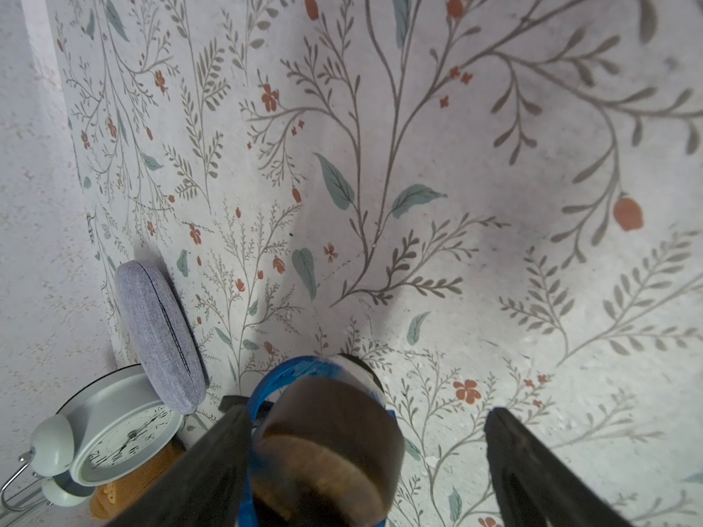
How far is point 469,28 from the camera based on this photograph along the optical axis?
0.10 meters

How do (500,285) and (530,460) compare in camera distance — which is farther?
(500,285)

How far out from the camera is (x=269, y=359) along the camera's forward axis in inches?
10.00

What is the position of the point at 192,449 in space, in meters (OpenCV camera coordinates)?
(-0.040, 0.043, 0.077)

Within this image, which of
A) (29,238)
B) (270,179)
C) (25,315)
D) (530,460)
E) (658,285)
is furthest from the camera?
(25,315)

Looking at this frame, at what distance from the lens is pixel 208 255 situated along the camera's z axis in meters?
0.26

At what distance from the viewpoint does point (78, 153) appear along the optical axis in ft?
1.16

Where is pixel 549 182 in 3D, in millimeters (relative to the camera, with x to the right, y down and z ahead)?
(73, -28, 103)

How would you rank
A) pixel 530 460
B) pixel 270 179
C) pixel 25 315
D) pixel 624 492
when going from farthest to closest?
pixel 25 315
pixel 270 179
pixel 624 492
pixel 530 460

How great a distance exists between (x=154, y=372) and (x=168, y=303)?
0.07 metres

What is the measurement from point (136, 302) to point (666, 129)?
37.0 cm

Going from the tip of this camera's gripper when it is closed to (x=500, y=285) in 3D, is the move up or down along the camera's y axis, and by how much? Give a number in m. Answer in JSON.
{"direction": "up", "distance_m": 0.040}

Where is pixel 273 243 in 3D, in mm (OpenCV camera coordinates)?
(-52, -13, 203)

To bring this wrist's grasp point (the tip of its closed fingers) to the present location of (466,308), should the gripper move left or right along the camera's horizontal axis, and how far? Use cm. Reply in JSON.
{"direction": "right", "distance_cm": 4.8}

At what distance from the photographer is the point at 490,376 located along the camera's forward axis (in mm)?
141

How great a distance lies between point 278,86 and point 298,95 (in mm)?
15

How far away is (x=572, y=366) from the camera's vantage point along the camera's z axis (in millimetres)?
118

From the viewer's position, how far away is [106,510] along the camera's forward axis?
0.46 m

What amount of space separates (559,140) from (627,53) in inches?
1.03

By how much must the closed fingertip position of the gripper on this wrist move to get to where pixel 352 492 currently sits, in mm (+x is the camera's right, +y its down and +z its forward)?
(-6, 19, -1)

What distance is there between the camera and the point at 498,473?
86 mm

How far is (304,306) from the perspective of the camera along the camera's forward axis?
206mm

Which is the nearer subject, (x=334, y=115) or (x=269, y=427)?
(x=269, y=427)

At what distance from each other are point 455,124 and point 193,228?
22.7 cm

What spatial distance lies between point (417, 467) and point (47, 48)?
1.615 ft

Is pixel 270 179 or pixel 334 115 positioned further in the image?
pixel 270 179

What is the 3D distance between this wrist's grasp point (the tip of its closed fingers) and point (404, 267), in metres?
0.07
